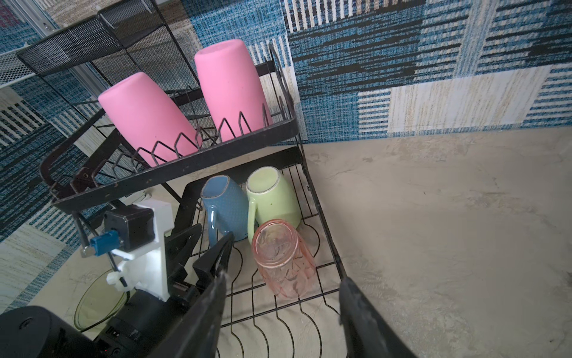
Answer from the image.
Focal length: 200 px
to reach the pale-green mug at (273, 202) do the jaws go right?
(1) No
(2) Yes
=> 1
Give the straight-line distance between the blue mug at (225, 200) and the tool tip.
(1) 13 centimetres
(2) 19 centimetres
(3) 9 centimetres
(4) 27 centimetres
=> 4
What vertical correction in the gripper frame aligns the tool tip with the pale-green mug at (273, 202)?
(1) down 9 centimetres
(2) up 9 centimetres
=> 1
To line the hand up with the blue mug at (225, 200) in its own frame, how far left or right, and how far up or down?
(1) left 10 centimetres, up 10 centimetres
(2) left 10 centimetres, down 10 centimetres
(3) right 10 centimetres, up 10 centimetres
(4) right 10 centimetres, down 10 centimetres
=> 2
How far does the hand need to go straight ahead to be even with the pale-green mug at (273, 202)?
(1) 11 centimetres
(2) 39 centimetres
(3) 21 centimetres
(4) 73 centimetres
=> 3
